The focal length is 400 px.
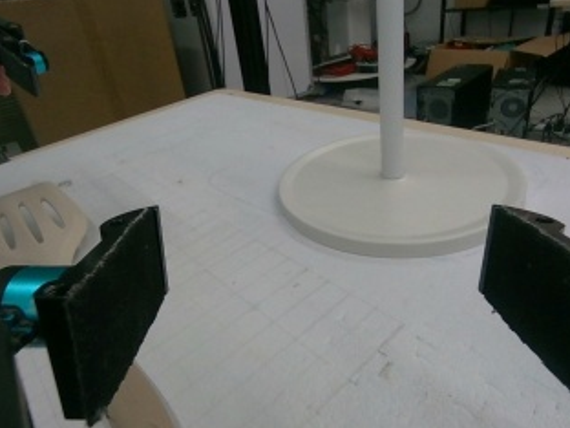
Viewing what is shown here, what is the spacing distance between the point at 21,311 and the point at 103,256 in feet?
0.05

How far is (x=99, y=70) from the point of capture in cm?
181.3

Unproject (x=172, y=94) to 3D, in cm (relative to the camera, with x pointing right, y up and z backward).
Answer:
(-58.7, 62.6, -206.4)

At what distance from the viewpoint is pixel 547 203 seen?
30.6 cm

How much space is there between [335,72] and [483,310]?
2990 millimetres

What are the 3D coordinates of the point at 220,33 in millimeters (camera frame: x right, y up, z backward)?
(-268, 745, -1631)

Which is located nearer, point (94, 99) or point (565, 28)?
point (94, 99)

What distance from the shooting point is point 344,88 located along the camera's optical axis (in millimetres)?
3021

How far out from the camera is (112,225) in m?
0.08

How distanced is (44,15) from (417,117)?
1.63 m

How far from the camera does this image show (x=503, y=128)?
5.263 ft

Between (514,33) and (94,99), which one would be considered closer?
(94,99)

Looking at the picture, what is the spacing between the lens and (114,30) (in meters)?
1.79

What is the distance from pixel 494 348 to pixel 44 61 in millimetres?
340

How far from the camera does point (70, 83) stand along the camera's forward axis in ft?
5.79

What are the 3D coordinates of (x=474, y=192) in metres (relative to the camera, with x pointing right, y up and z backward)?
(0.148, 0.016, -0.312)

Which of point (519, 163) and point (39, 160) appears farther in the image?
point (39, 160)

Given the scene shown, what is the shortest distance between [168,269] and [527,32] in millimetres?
3348

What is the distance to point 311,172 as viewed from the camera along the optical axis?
0.38 m

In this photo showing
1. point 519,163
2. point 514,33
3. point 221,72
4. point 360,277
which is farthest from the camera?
point 514,33

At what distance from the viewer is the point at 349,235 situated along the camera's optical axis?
0.29m

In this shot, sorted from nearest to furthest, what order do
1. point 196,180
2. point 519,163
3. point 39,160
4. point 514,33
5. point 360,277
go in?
1. point 360,277
2. point 519,163
3. point 196,180
4. point 39,160
5. point 514,33

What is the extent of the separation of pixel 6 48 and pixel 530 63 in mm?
2589
